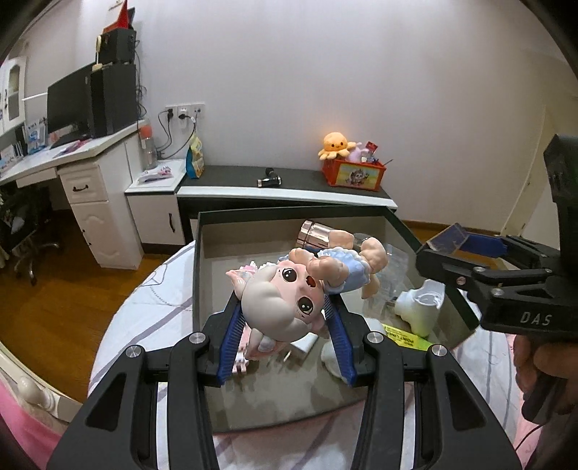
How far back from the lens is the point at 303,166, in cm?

134.5 cm

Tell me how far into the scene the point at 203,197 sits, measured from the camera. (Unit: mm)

1014 mm

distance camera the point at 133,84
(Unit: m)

0.784 m

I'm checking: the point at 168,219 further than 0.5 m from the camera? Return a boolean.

true

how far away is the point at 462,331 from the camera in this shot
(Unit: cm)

18.1 cm

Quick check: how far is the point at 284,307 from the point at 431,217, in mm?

2095 mm

